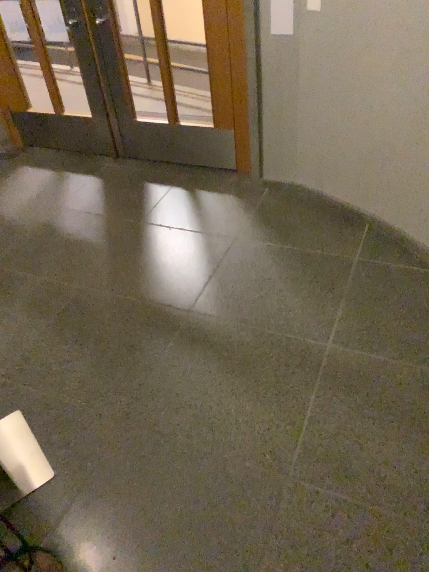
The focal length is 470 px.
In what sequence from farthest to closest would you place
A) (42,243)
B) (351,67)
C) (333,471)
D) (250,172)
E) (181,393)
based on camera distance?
(250,172) > (42,243) > (351,67) > (181,393) > (333,471)

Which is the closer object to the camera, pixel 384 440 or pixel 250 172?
pixel 384 440

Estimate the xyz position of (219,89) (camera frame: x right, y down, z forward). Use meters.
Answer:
(0.04, -1.29, 3.20)

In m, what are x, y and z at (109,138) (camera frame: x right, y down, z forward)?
(-0.84, -1.14, 3.82)

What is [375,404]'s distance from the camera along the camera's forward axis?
193 cm

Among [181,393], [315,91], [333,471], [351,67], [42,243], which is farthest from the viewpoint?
[42,243]

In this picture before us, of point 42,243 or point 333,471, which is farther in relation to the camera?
point 42,243

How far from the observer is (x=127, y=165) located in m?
3.80

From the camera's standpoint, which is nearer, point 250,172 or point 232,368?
point 232,368

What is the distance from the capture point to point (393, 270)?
2.54 metres

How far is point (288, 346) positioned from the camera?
2215mm

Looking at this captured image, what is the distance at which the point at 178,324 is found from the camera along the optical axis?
240 cm

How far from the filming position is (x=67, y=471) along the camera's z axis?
6.05 feet

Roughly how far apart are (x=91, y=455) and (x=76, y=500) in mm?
177

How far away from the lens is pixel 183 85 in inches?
195

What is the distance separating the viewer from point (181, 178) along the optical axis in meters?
3.54

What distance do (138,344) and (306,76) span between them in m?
1.79

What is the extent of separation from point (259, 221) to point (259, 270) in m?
0.49

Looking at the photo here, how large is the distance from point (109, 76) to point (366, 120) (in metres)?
1.95

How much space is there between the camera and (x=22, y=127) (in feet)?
13.6

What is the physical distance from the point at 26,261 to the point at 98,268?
1.59ft

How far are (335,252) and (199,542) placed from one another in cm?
169

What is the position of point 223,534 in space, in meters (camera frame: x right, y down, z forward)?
(0.03, 0.86, 1.61)
